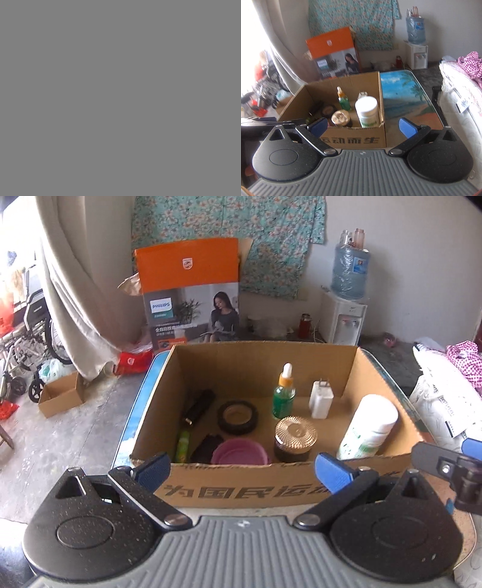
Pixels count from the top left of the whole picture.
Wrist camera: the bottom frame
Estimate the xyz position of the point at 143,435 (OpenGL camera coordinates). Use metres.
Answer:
(-0.102, -0.034, -0.216)

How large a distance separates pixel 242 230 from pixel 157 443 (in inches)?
62.00

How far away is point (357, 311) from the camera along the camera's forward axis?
1378 millimetres

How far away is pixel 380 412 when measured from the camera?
0.23 metres

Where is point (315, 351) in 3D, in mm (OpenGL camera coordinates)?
(121, 85, -358)

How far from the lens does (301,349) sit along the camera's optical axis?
0.36 m

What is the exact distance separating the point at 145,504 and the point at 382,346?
2054mm

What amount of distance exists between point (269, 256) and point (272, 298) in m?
0.34

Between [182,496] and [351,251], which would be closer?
[182,496]

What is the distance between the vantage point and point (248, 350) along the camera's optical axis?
35.7 cm

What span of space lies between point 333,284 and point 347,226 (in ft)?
1.67

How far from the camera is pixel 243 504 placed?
24.9 centimetres

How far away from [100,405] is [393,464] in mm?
1315

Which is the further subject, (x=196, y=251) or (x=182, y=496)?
(x=196, y=251)

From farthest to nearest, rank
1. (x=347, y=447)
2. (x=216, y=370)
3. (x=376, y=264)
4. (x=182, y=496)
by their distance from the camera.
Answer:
1. (x=376, y=264)
2. (x=216, y=370)
3. (x=347, y=447)
4. (x=182, y=496)

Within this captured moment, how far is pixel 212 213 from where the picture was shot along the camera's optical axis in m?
1.12

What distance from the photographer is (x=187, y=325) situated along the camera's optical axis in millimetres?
1024

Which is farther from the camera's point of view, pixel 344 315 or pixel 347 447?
pixel 344 315

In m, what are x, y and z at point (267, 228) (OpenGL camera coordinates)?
(0.171, 1.204, -1.214)

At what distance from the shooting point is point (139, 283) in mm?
832

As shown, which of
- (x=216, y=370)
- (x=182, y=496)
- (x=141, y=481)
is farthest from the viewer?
(x=216, y=370)

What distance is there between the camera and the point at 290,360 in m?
0.37

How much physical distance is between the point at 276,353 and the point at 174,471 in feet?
0.83
